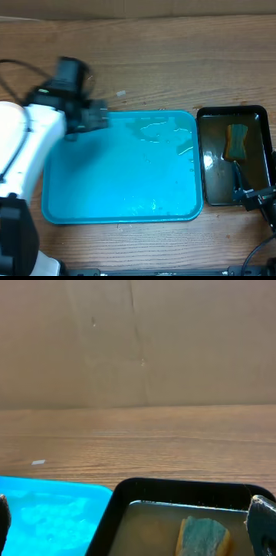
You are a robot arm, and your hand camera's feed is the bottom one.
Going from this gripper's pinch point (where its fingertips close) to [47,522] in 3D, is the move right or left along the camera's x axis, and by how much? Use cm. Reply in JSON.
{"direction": "left", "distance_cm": 12.1}

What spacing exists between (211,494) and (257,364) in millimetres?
359

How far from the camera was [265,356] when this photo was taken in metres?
0.539

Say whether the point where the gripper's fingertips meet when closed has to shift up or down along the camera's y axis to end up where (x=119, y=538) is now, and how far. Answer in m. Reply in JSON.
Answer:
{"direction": "down", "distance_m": 0.110}

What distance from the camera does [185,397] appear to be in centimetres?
63.0

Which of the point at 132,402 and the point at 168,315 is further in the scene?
the point at 132,402

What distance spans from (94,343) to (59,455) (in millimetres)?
291

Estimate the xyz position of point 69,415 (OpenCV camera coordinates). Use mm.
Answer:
(-190, -8, 682)

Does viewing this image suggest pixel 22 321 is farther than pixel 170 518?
Yes

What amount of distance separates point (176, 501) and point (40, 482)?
0.226 meters

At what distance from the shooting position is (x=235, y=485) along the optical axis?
0.303m

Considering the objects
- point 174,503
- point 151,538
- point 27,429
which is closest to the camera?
point 151,538

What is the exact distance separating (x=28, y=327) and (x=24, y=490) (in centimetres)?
44.1

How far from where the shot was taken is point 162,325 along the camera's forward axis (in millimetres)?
557

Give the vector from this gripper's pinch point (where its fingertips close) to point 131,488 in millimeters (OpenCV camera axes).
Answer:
(-5, 61, 242)

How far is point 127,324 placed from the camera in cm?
57.4

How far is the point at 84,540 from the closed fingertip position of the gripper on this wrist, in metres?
0.246

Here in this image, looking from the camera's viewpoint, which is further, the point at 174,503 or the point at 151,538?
the point at 174,503

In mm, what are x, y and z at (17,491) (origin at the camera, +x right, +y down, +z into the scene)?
(-203, 123, 407)

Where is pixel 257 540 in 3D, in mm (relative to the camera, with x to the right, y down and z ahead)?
(42, 43, 90)

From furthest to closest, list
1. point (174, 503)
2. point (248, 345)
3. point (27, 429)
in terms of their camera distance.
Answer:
point (27, 429), point (248, 345), point (174, 503)

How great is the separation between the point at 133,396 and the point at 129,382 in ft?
0.136

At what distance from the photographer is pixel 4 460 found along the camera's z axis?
506 mm

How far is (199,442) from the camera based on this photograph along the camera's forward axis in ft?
1.550

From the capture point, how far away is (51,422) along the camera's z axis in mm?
658

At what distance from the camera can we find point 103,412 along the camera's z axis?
0.666 metres

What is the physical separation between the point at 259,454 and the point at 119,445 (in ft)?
0.834
